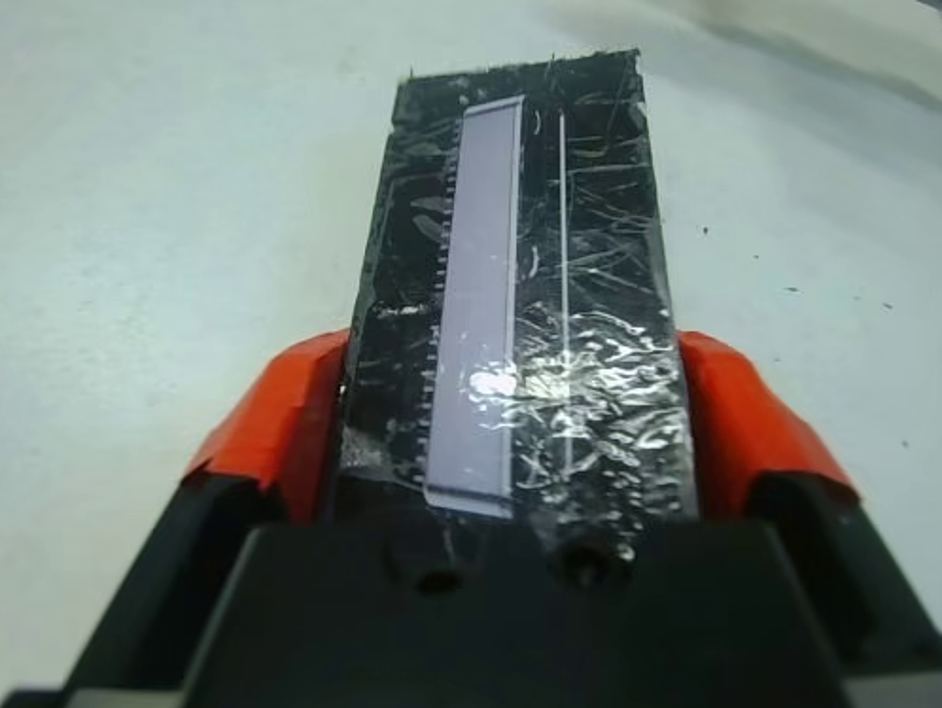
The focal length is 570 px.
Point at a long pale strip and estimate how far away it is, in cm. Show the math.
Location: (475, 283)
Endpoints: (444, 305), (515, 307)
Span in pixels = √((515 - 444)² + (307 - 305)²) = 71 px
Physical span ≈ 1.4 cm
Distance = focal length · physical span / span in pixels = 570 · 1.4 / 71 = 11.2 cm
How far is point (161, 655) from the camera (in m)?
0.061
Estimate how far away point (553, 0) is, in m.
0.210
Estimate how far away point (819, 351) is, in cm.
16.4
